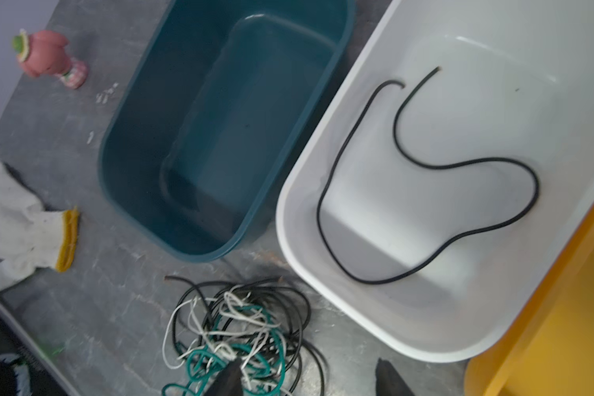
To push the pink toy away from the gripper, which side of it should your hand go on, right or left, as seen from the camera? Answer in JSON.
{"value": "right"}
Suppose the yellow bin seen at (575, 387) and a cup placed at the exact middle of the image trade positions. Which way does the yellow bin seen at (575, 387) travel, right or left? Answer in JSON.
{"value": "left"}
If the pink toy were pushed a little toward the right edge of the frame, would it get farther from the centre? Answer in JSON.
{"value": "no"}
